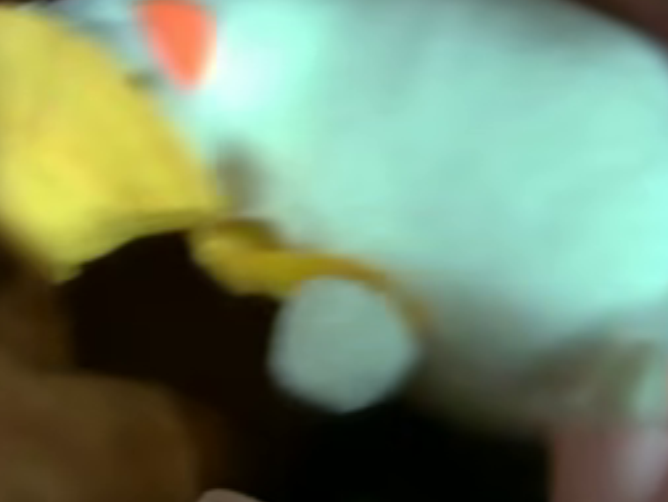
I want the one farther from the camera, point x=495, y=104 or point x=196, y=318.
Point x=196, y=318
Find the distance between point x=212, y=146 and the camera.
12.8 cm
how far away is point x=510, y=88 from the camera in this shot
12.8 cm
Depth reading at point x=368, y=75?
12.9 cm
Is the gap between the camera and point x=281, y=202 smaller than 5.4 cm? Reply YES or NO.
NO
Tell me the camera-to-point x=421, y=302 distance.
12.7 cm
